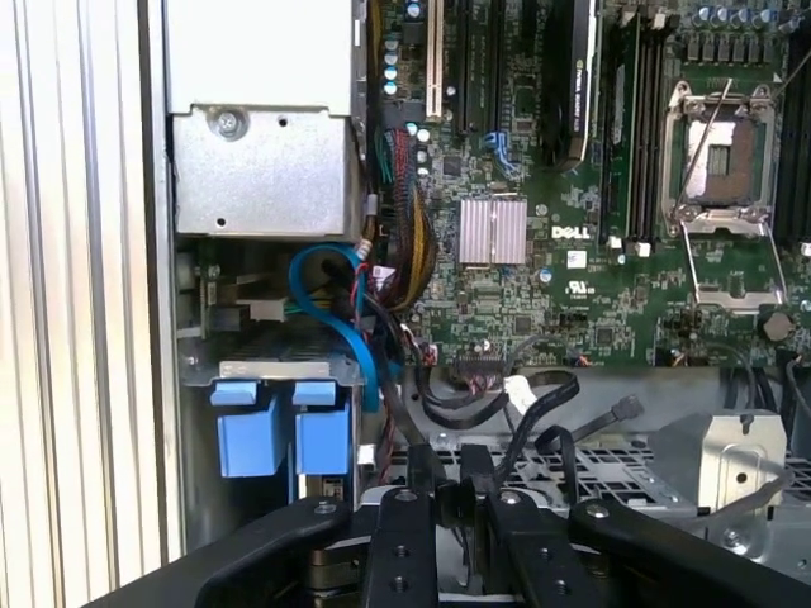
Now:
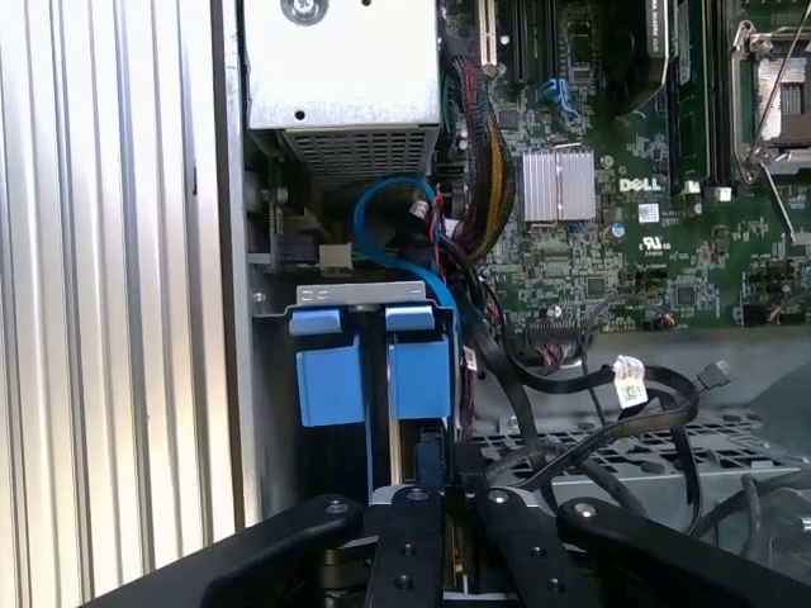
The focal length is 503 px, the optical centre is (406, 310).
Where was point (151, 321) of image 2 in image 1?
[115, 332]
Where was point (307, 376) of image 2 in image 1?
[227, 437]
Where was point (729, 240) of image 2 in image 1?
[648, 287]
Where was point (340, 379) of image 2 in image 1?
[255, 439]
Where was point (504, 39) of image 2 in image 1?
[451, 91]
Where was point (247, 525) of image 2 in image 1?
[172, 557]
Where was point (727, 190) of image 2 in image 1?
[647, 246]
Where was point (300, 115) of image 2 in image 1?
[222, 222]
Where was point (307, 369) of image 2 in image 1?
[227, 430]
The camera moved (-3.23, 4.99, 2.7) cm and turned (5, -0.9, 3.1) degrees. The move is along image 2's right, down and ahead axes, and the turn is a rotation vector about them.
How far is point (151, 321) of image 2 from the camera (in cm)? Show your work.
Same point in image 1: (115, 332)
Lens distortion: small
With the camera's turn undone = (115, 332) rotated by (-5, 0.9, -3.1) degrees = (126, 391)
Parallax in y = 391 - 321 = 70 px
Pixels from centre = 391 - 310 = 81 px
Depth = (focal length * move down - pixels from centre * move ahead) / parallax = (503 * 4.99 - 81 * 2.7) / 70 = (2509.97 - 218.7) / 70 = 2291.27 / 70 = 32.7 cm
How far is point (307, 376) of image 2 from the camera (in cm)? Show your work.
Same point in image 1: (227, 437)
Lens distortion: small
With the camera's turn undone = (227, 437) rotated by (-5, 0.9, -3.1) degrees = (240, 494)
Parallax in y = 494 - 376 = 118 px
Pixels from centre = 494 - 310 = 184 px
Depth = (focal length * move down - pixels from centre * move ahead) / parallax = (503 * 4.99 - 184 * 2.7) / 118 = (2509.97 - 496.8) / 118 = 2013.17 / 118 = 17.1 cm
